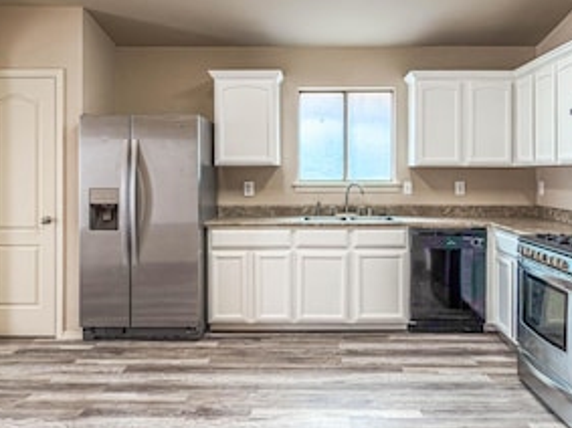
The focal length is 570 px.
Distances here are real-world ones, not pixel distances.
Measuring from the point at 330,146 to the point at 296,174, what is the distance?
1.40ft

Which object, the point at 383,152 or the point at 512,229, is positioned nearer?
the point at 512,229

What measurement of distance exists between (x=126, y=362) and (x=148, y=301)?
0.58m

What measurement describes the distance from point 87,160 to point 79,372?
1.60 metres

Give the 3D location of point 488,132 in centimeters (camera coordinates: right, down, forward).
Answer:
(179, -74, 493)

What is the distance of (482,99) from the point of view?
16.1 ft

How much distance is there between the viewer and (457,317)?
15.5 feet

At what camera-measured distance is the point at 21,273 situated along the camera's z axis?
15.6 ft

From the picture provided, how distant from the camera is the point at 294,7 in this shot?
14.8 feet

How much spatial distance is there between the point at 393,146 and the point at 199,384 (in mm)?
2861

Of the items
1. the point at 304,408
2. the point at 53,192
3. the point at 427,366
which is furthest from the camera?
the point at 53,192

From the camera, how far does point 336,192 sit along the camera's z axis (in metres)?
5.42

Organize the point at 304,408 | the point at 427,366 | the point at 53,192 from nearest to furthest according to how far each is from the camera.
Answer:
the point at 304,408, the point at 427,366, the point at 53,192

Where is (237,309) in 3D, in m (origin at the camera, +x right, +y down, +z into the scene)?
(-0.39, 0.77, 4.82)

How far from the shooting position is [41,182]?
468 cm

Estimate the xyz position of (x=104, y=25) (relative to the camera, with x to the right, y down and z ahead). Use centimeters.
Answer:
(-158, -166, 493)

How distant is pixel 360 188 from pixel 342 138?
0.51m

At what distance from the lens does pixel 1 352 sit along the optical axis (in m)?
4.43

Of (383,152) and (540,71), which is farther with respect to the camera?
(383,152)

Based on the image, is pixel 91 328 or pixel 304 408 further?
pixel 91 328

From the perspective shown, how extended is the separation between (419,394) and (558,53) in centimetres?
262

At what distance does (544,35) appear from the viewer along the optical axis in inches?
197

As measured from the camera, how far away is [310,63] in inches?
210
